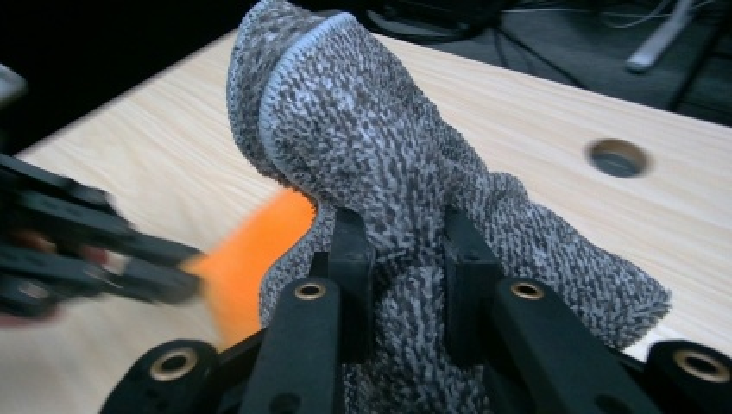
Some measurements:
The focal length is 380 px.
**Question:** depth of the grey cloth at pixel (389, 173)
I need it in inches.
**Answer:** The distance between the camera and the grey cloth at pixel (389, 173) comes out to 3.2 inches.

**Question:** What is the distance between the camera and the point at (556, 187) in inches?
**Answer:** The distance between the lens and the point at (556, 187) is 12.5 inches.

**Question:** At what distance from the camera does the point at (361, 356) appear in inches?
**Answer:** Measured from the camera, the point at (361, 356) is 3.0 inches away.

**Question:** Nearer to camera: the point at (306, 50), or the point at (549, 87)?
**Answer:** Depth-wise, of the point at (306, 50) and the point at (549, 87), the nearer is the point at (306, 50).

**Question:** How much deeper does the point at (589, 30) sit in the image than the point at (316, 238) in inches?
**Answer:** The difference in camera distance, the point at (589, 30) minus the point at (316, 238), is 59.5 inches.

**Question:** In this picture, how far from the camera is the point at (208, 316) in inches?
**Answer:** The point at (208, 316) has a depth from the camera of 11.0 inches.

